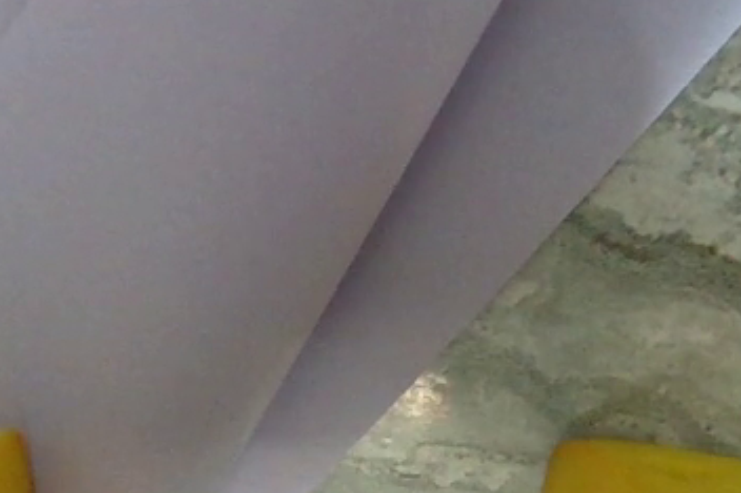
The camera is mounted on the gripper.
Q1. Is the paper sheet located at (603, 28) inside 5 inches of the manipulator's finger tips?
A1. yes

